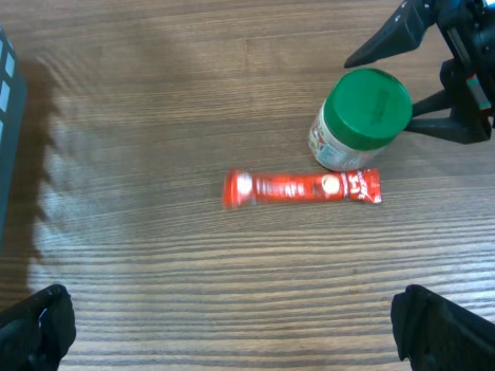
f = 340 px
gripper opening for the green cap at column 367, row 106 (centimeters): 6
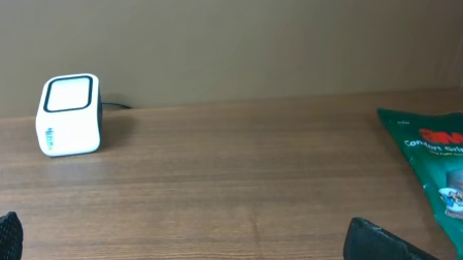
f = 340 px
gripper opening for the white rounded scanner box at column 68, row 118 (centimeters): 10
